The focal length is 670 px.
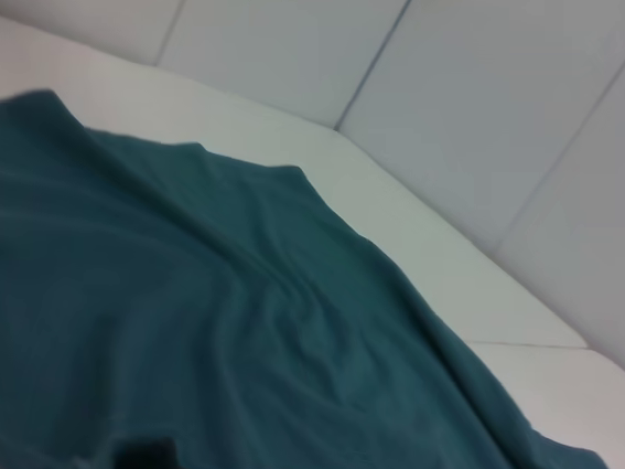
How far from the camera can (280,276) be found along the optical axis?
53.9 cm

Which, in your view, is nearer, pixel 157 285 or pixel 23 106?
pixel 157 285

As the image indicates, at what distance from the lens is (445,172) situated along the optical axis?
1.044m

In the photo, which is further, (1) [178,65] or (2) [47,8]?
(1) [178,65]

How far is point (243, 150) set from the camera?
0.811 m

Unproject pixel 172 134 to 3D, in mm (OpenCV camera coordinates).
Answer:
(-153, -110, 731)

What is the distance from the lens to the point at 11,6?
80.0 centimetres

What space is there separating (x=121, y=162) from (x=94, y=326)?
0.673 feet

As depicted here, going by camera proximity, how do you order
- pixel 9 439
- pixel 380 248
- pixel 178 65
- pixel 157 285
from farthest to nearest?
pixel 178 65 > pixel 380 248 > pixel 157 285 > pixel 9 439

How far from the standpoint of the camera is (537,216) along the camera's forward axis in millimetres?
936

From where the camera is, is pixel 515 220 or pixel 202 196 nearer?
pixel 202 196

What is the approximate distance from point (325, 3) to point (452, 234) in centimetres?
40.4

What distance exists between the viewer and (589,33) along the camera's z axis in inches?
35.89

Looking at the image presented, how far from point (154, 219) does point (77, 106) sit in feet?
0.709

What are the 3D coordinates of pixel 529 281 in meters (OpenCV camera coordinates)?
(0.296, 0.065, 0.930)

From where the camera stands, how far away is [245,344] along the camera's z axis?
16.82 inches

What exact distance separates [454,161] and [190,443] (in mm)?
791

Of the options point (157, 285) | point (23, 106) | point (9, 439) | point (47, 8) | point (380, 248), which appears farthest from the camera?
point (47, 8)

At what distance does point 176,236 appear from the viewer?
50.7 centimetres

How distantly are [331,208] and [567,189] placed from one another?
34.0cm

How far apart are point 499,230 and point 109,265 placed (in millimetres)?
674

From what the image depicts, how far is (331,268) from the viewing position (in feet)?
2.013

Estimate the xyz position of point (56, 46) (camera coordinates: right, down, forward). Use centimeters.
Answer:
(-30.2, -22.2, 79.1)
